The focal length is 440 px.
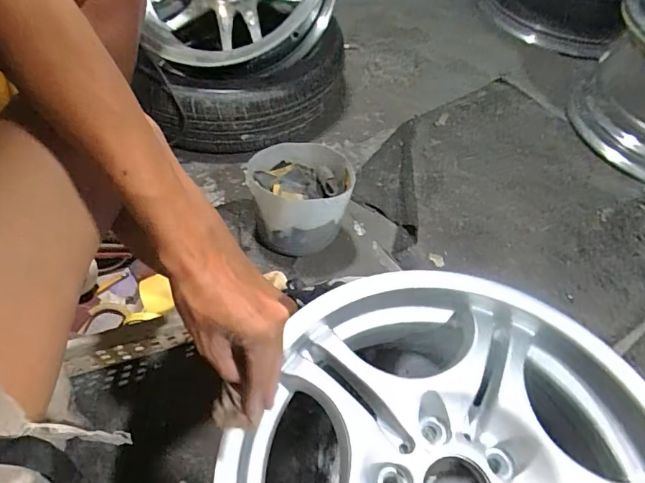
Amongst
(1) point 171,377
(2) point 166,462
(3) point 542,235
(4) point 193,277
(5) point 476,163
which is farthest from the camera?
(5) point 476,163

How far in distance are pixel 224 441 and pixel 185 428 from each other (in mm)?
273

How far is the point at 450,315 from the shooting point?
57.2 centimetres

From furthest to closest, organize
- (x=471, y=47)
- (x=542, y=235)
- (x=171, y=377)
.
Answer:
(x=471, y=47) → (x=542, y=235) → (x=171, y=377)

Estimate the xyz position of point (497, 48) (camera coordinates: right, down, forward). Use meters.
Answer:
(0.448, -0.498, 1.182)

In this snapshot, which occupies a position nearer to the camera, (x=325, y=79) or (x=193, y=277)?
(x=193, y=277)

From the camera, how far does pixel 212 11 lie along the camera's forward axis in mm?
1013

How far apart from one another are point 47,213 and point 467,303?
0.461 metres

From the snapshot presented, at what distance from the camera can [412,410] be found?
0.484m

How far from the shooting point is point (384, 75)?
46.46 inches

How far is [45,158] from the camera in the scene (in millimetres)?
346

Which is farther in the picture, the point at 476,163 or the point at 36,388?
the point at 476,163

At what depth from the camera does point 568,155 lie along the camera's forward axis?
98.4cm

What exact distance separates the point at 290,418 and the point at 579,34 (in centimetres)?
115.7

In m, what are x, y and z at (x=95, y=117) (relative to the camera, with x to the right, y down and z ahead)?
(-0.163, -0.089, 0.305)

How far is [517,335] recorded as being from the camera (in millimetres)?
540

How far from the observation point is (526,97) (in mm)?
1101

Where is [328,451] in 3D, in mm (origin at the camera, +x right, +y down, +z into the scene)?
(7, 286, 607)

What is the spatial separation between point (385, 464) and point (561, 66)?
116.1cm

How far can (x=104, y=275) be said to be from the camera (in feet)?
2.463

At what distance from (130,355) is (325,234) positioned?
36.9 centimetres

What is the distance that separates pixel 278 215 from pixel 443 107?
1.915ft

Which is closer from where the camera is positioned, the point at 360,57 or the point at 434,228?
the point at 434,228
